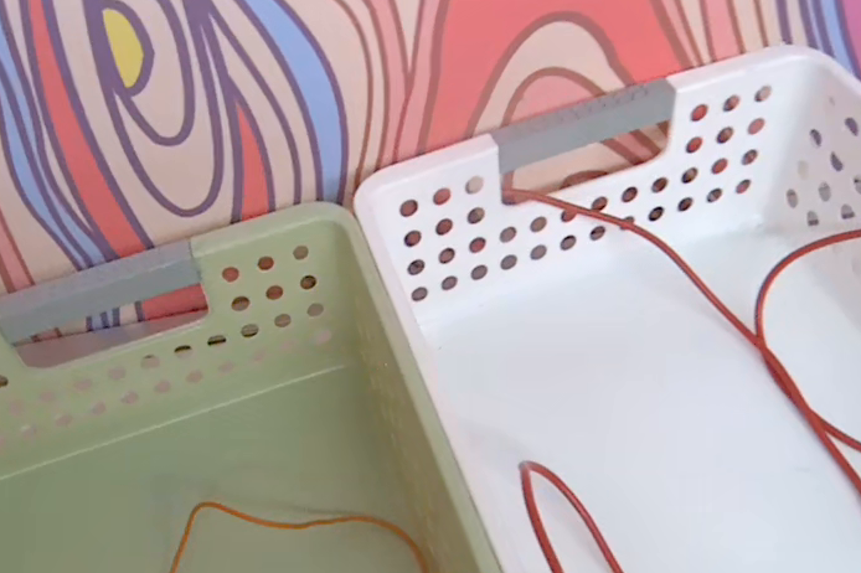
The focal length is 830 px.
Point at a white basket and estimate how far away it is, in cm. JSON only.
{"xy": [700, 501], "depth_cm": 32.2}
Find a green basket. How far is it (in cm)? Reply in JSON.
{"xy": [5, 475], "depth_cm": 37.3}
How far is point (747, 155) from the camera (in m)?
0.382
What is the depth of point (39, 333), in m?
0.330
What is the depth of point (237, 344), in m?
0.361
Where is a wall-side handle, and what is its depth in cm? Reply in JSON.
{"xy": [551, 134], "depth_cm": 34.6}
